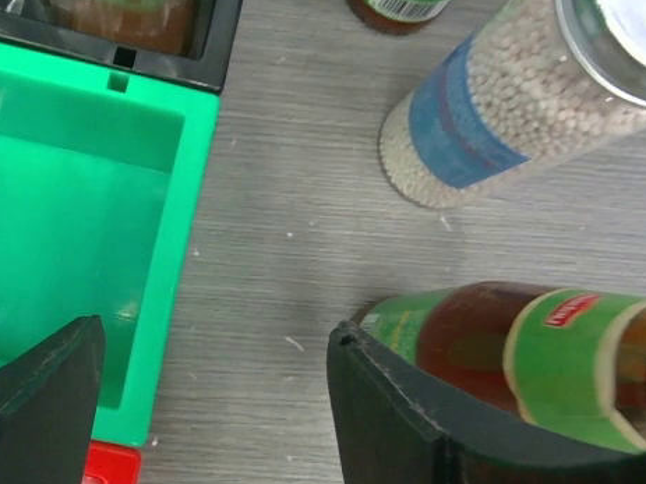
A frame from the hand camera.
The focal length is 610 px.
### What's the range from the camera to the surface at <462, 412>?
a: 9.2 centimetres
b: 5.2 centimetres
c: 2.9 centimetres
a: 9.2 centimetres

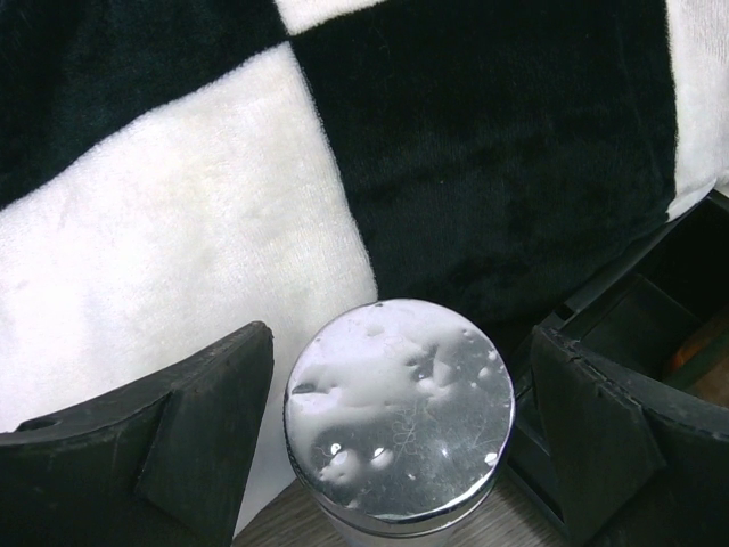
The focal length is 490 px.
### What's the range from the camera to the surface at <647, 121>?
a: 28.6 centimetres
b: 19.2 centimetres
b: 19.2 centimetres

